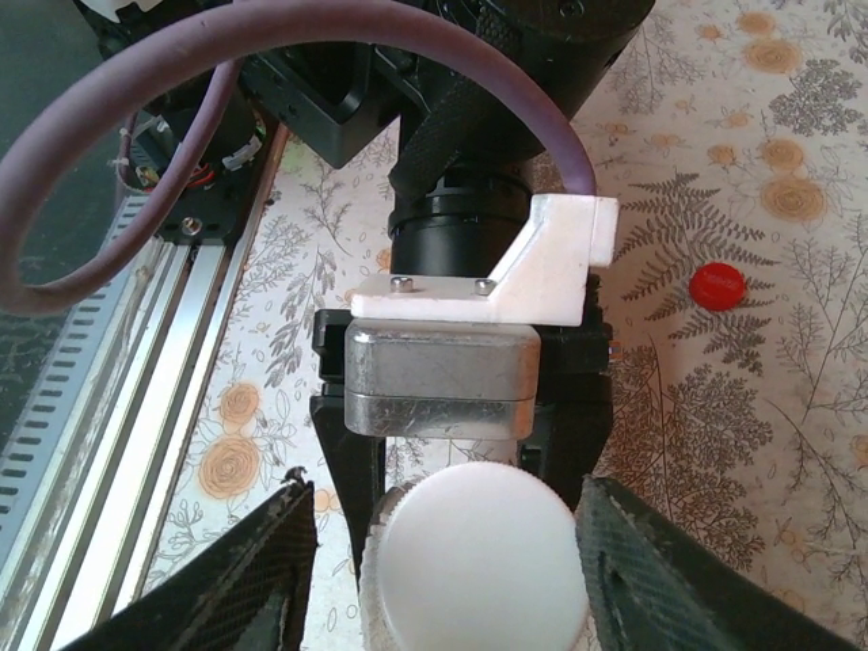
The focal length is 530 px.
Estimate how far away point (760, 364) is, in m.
0.31
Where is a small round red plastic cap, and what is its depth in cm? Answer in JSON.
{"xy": [719, 285], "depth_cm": 32.0}
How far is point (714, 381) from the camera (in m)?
0.31
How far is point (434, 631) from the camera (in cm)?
9.0
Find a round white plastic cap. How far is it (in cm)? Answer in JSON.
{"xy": [478, 556], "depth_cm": 9.3}
